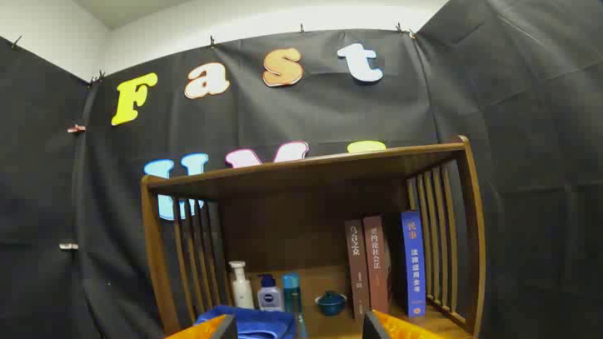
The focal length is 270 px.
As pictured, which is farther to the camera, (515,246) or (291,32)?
(291,32)

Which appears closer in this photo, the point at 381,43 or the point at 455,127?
the point at 455,127

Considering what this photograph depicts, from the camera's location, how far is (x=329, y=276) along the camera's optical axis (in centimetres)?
69.4

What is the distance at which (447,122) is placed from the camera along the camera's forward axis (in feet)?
3.85

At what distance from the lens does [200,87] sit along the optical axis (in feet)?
4.17

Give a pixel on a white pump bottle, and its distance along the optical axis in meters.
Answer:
(240,284), 0.580 meters

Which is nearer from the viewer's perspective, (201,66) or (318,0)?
(201,66)

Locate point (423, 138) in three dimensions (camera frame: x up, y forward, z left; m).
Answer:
(0.181, 1.194, -0.572)

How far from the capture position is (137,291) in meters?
0.98

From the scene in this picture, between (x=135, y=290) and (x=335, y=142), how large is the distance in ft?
3.99

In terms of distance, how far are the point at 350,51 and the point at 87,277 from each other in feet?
6.27

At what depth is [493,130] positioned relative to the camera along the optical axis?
0.93 meters

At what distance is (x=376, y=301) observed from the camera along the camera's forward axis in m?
0.52

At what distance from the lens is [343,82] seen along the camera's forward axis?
4.198ft

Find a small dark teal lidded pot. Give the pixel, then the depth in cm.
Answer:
(331, 301), 56.9 cm

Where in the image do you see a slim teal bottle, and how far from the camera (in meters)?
(292,294), 0.565 meters

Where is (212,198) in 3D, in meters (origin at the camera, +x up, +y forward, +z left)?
(-0.081, 0.667, 0.226)

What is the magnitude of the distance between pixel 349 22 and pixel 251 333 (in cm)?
180.9

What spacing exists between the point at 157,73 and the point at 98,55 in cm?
82.5

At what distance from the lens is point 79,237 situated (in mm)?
968

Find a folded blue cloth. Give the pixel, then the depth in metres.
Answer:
(258, 334), 0.392 metres
